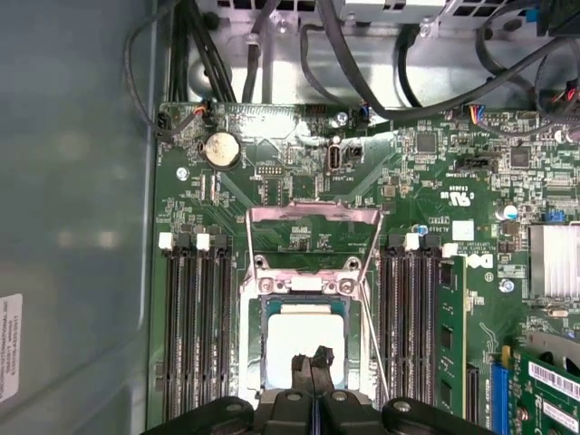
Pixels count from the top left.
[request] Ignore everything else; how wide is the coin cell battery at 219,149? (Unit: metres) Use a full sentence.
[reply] For the coin cell battery at 219,149, the width is 0.022 metres.
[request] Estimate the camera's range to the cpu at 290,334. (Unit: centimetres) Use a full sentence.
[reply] The z-distance from the camera to the cpu at 290,334 is 20.4 centimetres.
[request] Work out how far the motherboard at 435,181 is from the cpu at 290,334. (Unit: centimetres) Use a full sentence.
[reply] The vector from the motherboard at 435,181 to the cpu at 290,334 has a length of 12.6 centimetres.
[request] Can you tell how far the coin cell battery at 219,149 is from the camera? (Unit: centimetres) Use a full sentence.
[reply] The estimated depth of the coin cell battery at 219,149 from the camera is 21.1 centimetres.
